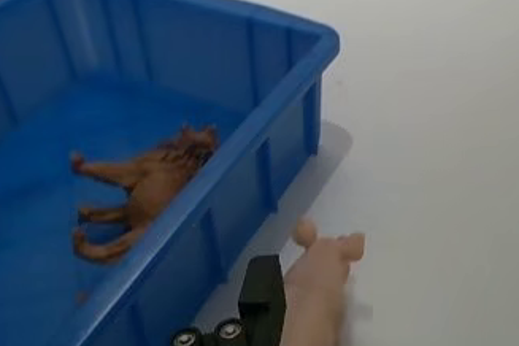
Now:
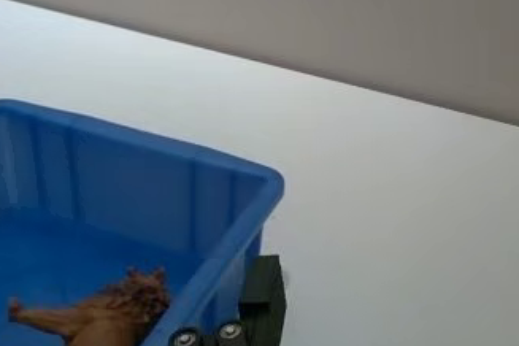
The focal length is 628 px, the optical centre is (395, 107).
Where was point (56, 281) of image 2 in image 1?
[129, 136]
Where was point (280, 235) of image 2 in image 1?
[344, 100]
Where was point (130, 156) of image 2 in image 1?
[190, 16]
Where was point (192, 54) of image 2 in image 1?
out of view
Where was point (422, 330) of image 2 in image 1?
[484, 196]
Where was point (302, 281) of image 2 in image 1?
[364, 144]
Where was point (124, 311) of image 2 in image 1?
[179, 164]
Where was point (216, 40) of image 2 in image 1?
out of view
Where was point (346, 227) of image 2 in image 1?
[413, 93]
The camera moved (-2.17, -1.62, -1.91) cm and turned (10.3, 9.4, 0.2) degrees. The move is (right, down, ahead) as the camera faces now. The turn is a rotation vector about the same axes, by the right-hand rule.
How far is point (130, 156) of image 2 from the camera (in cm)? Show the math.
Same point in image 1: (190, 16)
Lens distortion: small
With the camera's turn undone = (190, 16) rotated by (-10.3, -9.4, -0.2) degrees = (71, 128)
Parallax in x = 71 - 130 = -59 px
Pixels from centre = 71 - 395 = -324 px
Depth = (focal length · move right - pixels from centre · move ahead) / parallax = (628 · (-2.17) - (-324) · (-1.91)) / (-59) = (-1362.76 - 618.84) / (-59) = -1981.6 / (-59) = 33.6 cm
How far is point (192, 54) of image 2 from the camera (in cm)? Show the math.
Same point in image 1: out of view, so can't triangulate
Depth ≈ 59.7 cm
